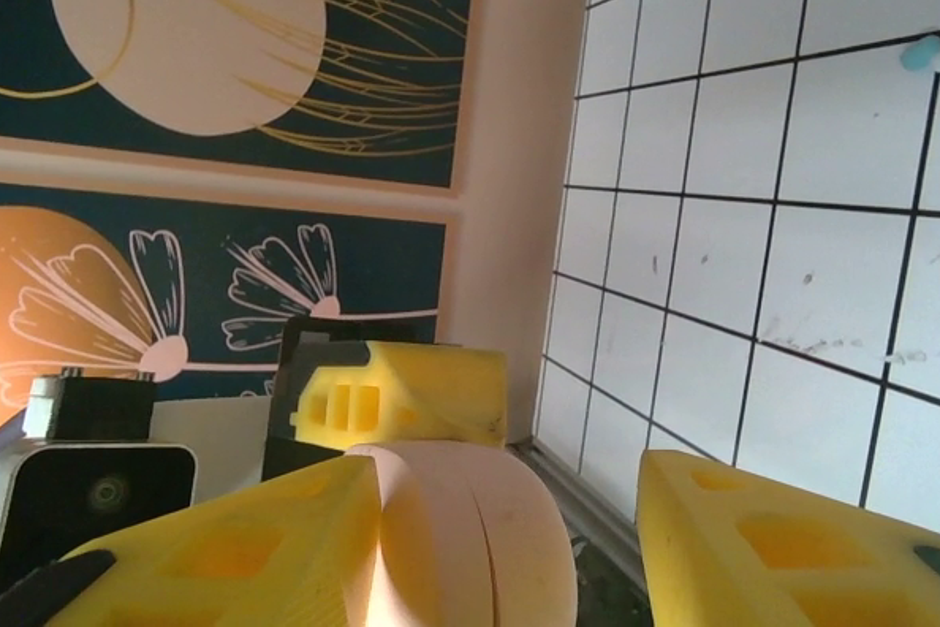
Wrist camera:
Where would the small teal earbud near (928, 53) land, bottom or top, once the image is given a quarter-turn counterclockwise?
top
Hit the small teal earbud near (928, 53) sideways toward the nearest side edge of the frame. Which way is that, left or right?
right
